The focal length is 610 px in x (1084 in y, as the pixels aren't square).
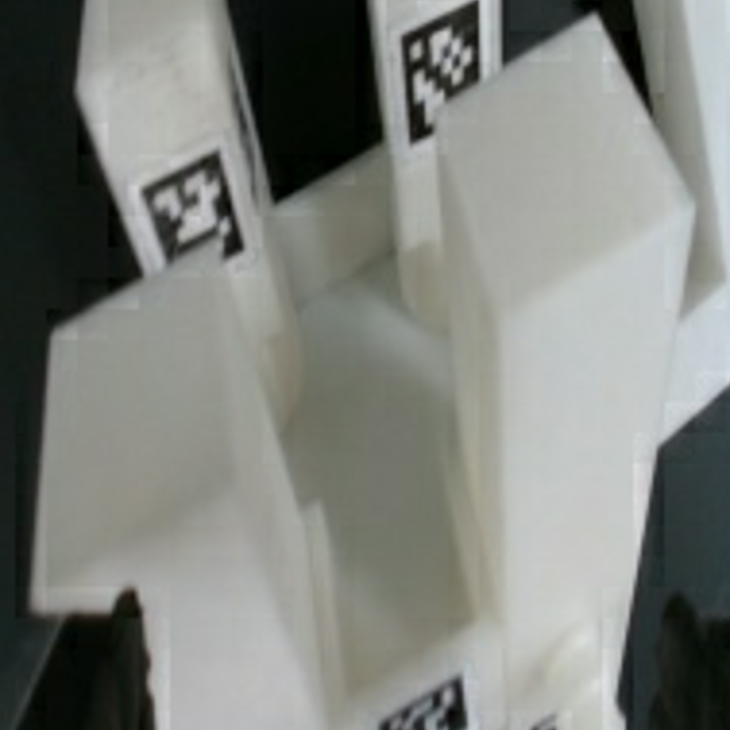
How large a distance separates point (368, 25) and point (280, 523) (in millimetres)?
121

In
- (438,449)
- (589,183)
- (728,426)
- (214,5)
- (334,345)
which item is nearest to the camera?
(589,183)

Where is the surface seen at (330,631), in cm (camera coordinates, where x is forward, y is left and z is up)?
(14.9, 0.8, -3.6)

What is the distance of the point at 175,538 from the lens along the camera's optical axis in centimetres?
9.5

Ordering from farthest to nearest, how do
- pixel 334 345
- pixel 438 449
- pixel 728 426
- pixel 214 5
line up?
pixel 728 426 → pixel 334 345 → pixel 438 449 → pixel 214 5

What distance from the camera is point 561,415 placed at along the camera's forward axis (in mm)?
110

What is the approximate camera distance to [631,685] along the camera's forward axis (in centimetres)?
25.7

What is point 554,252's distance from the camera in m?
0.098

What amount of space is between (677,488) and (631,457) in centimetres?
14.4

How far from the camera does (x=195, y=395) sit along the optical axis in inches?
4.00

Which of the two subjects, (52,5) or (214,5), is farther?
(52,5)

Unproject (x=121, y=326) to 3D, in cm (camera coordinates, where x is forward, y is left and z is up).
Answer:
(11.0, 4.4, 0.4)

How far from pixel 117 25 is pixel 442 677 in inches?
4.59

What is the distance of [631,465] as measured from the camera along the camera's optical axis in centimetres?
12.2

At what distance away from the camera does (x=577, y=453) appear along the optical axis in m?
0.116

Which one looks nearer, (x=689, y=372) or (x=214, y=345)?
(x=214, y=345)

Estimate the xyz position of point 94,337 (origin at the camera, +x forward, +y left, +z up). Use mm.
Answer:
(110, 49, 3)

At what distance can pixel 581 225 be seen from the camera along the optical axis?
9.9 cm

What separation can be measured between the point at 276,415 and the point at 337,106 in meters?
0.065

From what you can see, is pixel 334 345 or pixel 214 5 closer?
pixel 214 5

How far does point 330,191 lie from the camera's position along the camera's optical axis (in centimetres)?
20.5

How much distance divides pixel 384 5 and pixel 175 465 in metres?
0.089

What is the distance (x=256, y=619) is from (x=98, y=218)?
0.133m
